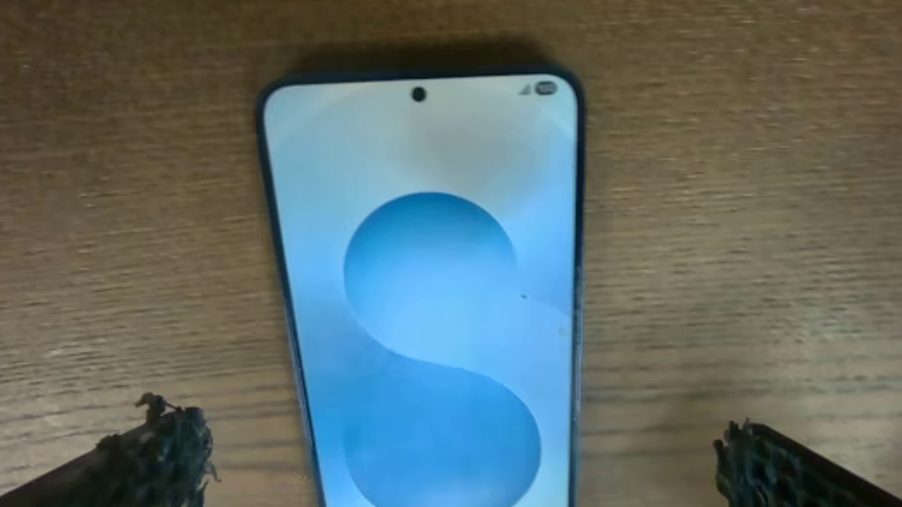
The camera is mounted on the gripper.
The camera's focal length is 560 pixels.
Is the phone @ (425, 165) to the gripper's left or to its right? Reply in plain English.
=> To center on the phone, the arm must translate left.
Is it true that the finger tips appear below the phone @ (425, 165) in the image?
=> Yes.
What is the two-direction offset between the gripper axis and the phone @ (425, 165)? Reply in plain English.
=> The sideways and vertical offset from the gripper's axis to the phone @ (425, 165) is 1.1 cm to the left and 3.2 cm up.
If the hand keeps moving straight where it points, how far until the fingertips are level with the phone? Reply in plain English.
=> Projected onto the approach axis, the distance from the fingertips to the phone comes to 5.7 cm.
